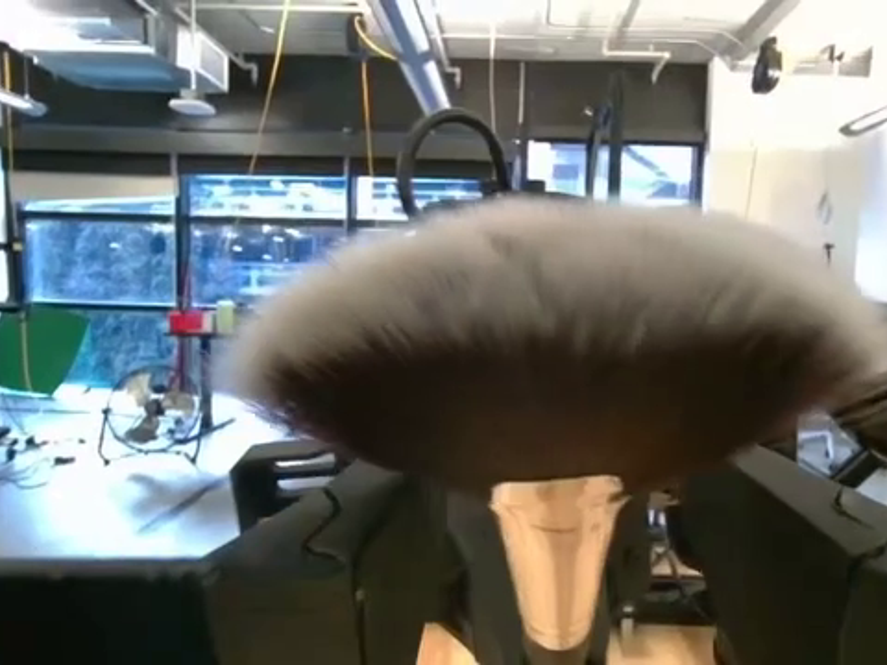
Straight-line distance, gripper fingertips to the fluffy-tipped brush at [573, 338]?
Answer:
51 millimetres.
